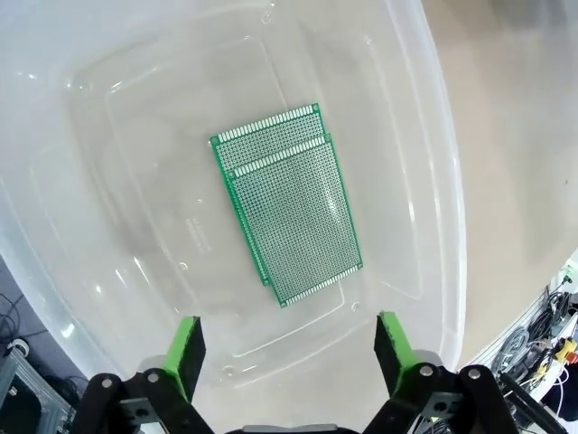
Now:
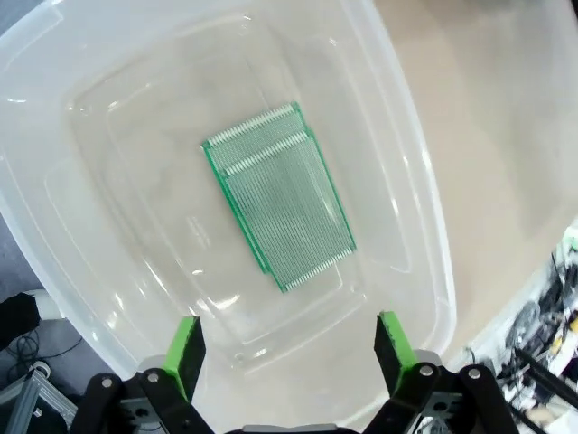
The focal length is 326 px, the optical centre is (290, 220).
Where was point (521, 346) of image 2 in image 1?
[506, 371]
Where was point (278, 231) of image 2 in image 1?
[283, 242]
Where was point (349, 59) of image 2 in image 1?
[386, 64]
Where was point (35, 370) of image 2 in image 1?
[14, 347]
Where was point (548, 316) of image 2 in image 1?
[535, 343]
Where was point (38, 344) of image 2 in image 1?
[18, 322]
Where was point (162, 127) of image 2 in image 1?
[167, 116]
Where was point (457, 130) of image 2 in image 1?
[477, 151]
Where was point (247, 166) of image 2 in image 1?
[258, 169]
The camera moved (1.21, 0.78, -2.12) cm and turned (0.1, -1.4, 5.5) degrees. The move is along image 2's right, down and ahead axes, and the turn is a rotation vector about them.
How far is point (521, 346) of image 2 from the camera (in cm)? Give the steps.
Same point in image 1: (506, 371)
Lens distortion: too large to triangulate
Depth by eye ≈ 78.8 cm
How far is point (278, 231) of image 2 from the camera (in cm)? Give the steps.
Same point in image 1: (283, 242)
Lens distortion: small
With the camera's turn undone = (283, 242) rotated by (-0.1, 1.4, -5.5) degrees = (293, 243)
Disparity in x = 293 − 278 = 15 px
Pixels from centre = 293 − 290 = 3 px
Depth = (focal length × move right − pixels from centre × move ahead) / disparity = (326 × 1.21 − 3 × (-2.12)) / 15 = (394.46 − (-6.36)) / 15 = 400.82 / 15 = 26.7 cm
